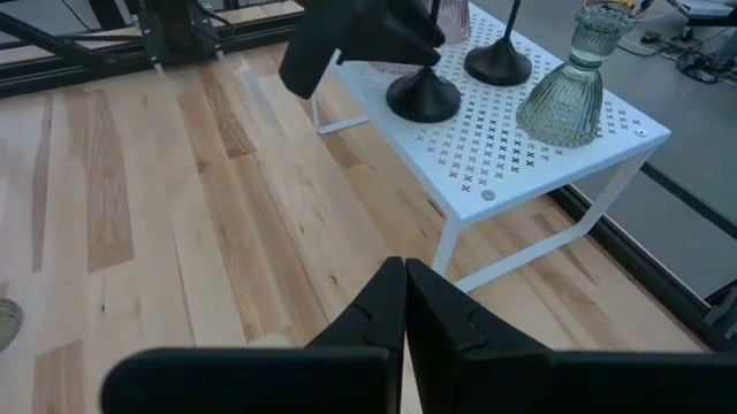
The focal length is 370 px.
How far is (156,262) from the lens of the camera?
1.355ft

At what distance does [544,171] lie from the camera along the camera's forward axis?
11.70 inches

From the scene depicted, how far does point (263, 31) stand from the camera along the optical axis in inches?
28.93

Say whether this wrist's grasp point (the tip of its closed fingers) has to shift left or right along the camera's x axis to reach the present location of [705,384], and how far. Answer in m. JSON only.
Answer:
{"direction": "right", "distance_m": 0.021}

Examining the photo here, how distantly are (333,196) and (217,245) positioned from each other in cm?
15.1

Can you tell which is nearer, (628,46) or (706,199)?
(706,199)

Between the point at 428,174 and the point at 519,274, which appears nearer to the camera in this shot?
the point at 428,174

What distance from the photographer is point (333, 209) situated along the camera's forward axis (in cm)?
46.9

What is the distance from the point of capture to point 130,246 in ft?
1.396

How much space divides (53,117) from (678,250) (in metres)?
1.998

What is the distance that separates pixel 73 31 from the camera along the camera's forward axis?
2.481 ft

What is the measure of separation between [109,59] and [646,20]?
144.83 inches

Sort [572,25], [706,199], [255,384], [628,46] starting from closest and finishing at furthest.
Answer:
[255,384] < [706,199] < [628,46] < [572,25]

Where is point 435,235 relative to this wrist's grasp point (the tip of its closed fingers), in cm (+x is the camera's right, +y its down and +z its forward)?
(6.9, 1.2, 34.0)

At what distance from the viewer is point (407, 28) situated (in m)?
0.283

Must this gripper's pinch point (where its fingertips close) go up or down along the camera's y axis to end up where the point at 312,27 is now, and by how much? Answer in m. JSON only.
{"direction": "up", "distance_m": 0.127}

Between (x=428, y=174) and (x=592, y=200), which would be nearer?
(x=428, y=174)

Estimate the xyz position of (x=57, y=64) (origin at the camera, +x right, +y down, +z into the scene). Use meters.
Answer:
(-0.534, -0.248, 0.634)

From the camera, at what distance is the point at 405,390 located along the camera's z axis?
0.335m

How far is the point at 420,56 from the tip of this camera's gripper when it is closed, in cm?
22.5

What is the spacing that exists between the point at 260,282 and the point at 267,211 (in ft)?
0.328

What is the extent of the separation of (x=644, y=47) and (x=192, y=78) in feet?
10.494

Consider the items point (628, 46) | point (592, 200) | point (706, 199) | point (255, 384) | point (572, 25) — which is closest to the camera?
point (255, 384)

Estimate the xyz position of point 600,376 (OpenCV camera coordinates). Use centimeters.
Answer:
(2.2, 1.6, 3.5)

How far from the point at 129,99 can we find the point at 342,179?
397 mm

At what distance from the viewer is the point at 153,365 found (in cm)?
3.5

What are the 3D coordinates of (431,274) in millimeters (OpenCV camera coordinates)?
(15, 16, 91)
